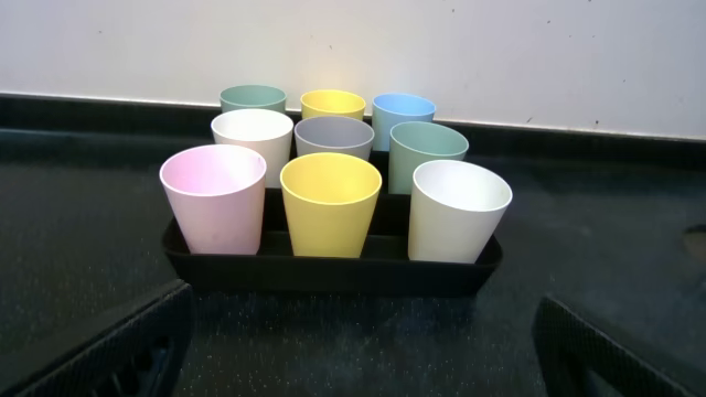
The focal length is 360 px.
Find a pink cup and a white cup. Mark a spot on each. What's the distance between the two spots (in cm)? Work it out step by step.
Pink cup: at (214, 196), depth ≈ 23.7 cm
White cup: at (456, 210), depth ≈ 24.3 cm
Difference across the image ≈ 16.2 cm
Depth difference = 24.3 − 23.7 = 0.6 cm
Total distance = √(difference across the image² + depth difference²) = √(16.2² + 0.6²) = 16.2 cm
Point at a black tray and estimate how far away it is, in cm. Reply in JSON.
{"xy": [331, 274], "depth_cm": 26.8}
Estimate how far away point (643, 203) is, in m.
0.442
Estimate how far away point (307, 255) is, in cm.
27.8
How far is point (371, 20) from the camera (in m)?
0.415
